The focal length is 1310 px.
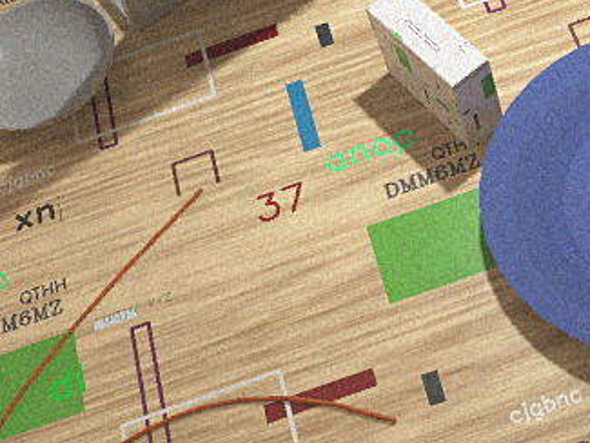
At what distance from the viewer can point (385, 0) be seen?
848mm

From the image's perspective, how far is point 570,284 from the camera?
2.539ft

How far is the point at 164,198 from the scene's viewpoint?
906mm

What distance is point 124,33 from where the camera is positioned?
0.995 meters

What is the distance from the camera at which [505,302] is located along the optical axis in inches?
31.22

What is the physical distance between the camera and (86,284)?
888 millimetres
